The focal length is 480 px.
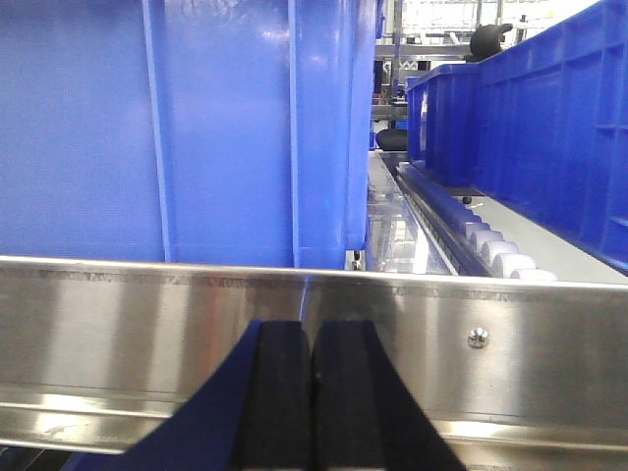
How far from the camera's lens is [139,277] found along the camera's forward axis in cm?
24.2

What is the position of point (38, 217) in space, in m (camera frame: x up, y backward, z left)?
(0.010, -0.254, 0.144)

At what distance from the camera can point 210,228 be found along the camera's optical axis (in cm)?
25.0

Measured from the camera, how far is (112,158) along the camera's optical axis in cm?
24.2

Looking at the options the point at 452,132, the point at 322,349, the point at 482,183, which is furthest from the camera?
the point at 452,132

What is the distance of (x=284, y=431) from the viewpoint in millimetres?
78

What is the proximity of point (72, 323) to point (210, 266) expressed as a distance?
76 millimetres

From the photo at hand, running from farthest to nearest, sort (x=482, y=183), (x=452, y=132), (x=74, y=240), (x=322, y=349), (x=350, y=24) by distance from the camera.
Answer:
(x=452, y=132), (x=482, y=183), (x=74, y=240), (x=350, y=24), (x=322, y=349)

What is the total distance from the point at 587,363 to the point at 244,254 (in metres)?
0.167

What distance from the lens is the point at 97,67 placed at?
23.0 cm

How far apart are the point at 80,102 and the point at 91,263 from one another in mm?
79

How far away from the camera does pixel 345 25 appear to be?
22.0 centimetres

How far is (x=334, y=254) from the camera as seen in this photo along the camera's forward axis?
249mm

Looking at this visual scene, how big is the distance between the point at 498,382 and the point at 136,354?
0.571ft

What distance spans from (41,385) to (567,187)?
34.9 cm

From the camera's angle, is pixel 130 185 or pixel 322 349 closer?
pixel 322 349

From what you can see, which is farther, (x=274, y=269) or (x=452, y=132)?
(x=452, y=132)

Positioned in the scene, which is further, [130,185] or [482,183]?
[482,183]

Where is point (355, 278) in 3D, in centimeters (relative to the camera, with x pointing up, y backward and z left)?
(-2.0, -23.0, -1.9)

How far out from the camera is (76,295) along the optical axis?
0.245 m

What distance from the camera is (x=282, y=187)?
24.3cm

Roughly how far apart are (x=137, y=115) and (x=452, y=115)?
55.8 centimetres

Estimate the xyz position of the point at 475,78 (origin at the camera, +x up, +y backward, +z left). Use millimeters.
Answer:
(200, -623, -205)
